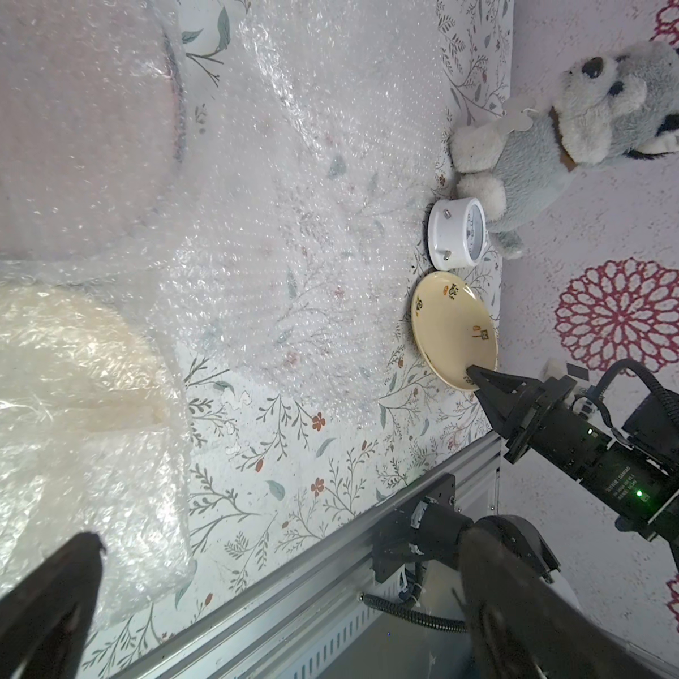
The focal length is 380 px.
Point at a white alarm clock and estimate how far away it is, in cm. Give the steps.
Position in the image: (458, 220)
Edge pixels: (454, 200), (459, 267)
Size in pixels = sqrt((459 - 454)**2 + (267 - 200)**2) = 67 px
Real size ~ 7.9 cm
Distance from the camera = focal length * real size / size in pixels = 380 * 7.9 / 67 = 44.8 cm
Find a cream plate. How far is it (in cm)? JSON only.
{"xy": [454, 331], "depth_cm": 52.9}
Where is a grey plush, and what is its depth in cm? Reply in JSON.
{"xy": [620, 100], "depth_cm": 36.3}
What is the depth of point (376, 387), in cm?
41.9
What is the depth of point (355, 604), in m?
0.432
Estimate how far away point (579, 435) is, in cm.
40.1
